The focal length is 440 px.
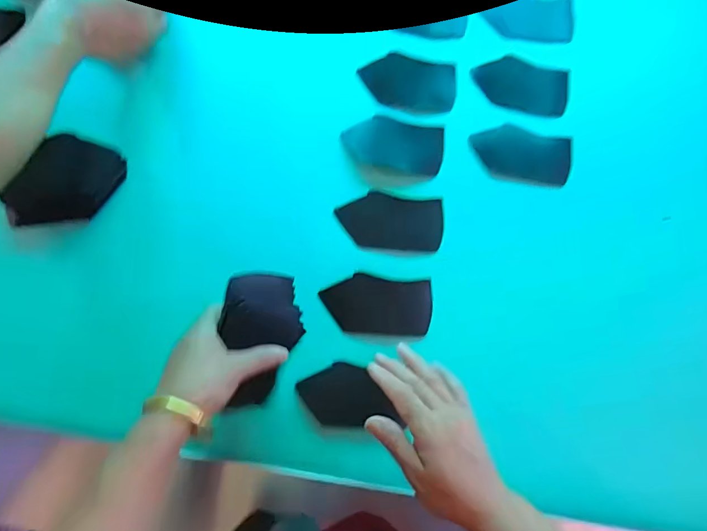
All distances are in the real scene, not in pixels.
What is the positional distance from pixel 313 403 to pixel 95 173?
38.0 cm

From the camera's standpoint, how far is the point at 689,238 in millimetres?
551

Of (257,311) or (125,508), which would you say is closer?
(125,508)

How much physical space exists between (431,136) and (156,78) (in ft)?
1.219

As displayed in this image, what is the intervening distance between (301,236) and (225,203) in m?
0.109

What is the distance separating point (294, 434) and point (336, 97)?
0.426 m

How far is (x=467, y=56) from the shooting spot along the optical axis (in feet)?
1.945

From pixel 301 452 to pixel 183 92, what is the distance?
48.0 cm

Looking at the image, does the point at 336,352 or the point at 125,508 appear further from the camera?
the point at 336,352

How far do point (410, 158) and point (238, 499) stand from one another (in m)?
0.490

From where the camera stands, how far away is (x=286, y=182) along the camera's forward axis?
1.865ft

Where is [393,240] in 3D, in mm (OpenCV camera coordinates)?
(51, -31, 552)

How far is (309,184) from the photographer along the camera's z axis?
0.564 meters

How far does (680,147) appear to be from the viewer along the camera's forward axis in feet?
1.831

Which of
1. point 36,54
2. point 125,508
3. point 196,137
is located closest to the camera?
point 125,508

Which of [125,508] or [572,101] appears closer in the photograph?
[125,508]

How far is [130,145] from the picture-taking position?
0.550 metres

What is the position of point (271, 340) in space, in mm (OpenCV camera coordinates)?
(-80, 73, 427)

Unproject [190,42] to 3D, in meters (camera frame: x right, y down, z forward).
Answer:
(-0.221, -0.303, 0.598)

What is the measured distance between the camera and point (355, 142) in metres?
0.564

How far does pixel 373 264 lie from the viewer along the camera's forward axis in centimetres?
52.9

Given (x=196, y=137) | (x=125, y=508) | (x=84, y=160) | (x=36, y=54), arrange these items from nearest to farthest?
(x=125, y=508)
(x=36, y=54)
(x=84, y=160)
(x=196, y=137)

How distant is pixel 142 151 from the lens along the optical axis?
554 millimetres
